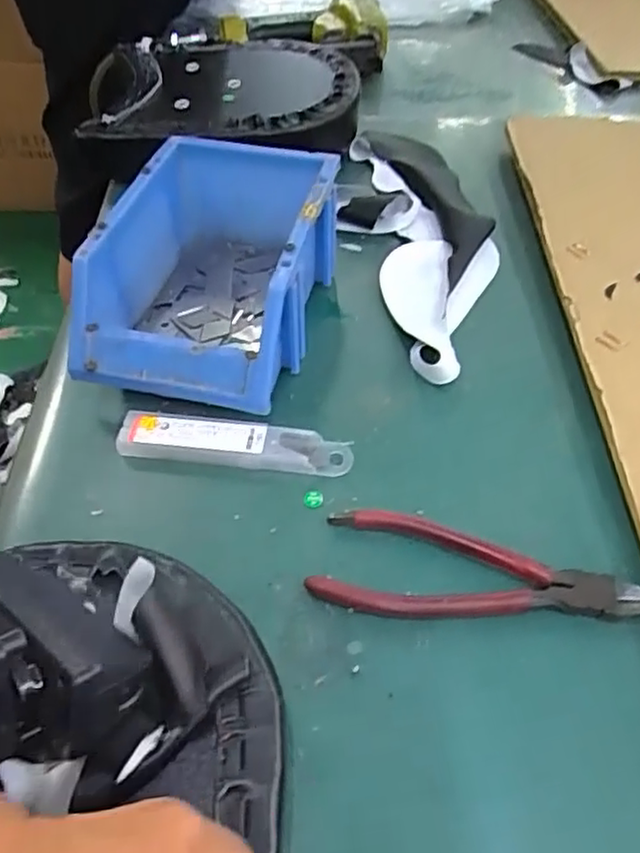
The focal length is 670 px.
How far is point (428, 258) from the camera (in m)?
0.47
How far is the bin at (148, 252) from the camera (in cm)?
41.0
